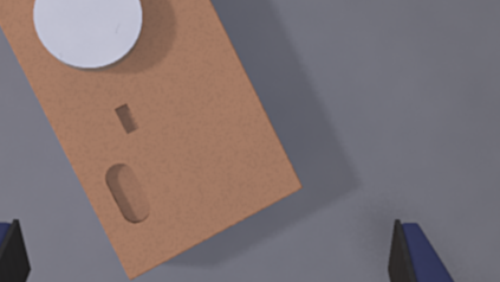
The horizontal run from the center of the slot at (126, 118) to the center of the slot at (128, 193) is 1 inch.
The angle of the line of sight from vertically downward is 9°.
